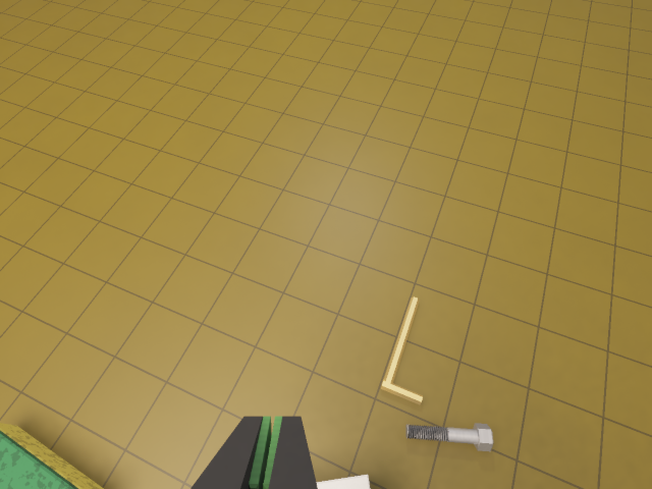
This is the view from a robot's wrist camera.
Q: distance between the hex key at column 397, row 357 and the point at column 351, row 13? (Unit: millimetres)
approx. 411 millimetres

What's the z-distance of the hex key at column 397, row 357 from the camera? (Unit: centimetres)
approx. 25.2 centimetres

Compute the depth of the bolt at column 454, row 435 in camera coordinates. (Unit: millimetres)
approx. 223 millimetres

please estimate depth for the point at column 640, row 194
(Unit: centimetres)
approx. 31.6 centimetres

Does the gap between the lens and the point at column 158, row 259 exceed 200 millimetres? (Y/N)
Y

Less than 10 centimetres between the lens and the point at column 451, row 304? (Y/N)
N

